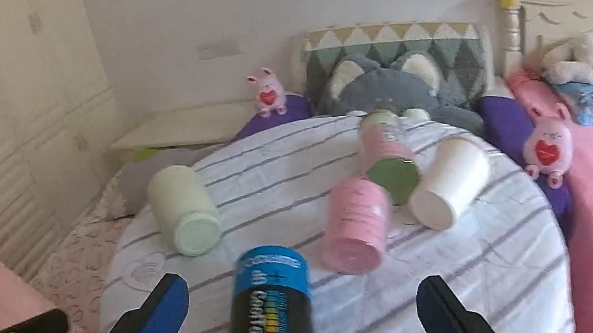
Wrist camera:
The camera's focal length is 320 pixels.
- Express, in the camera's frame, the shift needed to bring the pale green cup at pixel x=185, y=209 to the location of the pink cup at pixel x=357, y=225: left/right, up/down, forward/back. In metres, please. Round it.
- right 0.17m, down 0.01m and back 0.06m
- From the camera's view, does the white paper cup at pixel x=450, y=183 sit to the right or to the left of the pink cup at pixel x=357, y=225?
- right
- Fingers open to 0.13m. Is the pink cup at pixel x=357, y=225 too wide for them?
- nope
